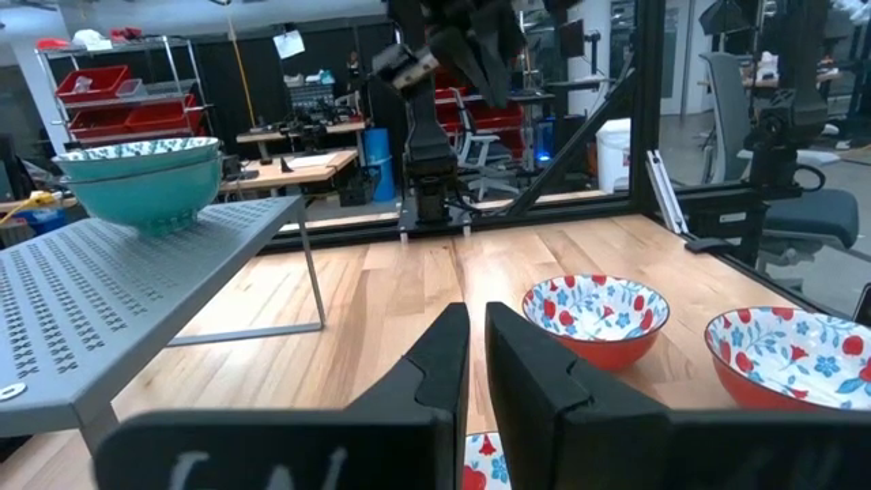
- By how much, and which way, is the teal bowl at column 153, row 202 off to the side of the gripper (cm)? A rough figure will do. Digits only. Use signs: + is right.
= -23
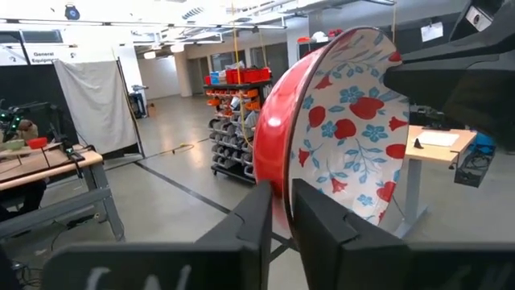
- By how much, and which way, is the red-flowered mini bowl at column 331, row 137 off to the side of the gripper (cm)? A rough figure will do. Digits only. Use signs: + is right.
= 4
